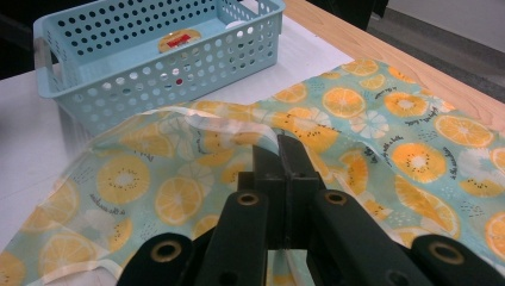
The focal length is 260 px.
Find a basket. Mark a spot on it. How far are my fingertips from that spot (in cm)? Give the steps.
Where the fingertips would meet: at (272, 157), depth ~ 11.2 cm
Basket: at (112, 80), depth ~ 26.7 cm
Ahead = object depth - fingertip depth = 26.7 - 11.2 = 15.5 cm
Right of the fingertips ~ -15.4 cm
Down from the fingertips ~ -7.1 cm
Total distance = sqrt(ahead**2 + right**2 + down**2) = sqrt(15.5**2 + (-15.4)**2 + (-7.1)**2) = 23.0 cm
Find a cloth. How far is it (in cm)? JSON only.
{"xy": [398, 150], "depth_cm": 26.9}
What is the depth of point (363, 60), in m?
0.362
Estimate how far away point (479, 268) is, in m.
0.051
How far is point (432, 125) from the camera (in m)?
0.279
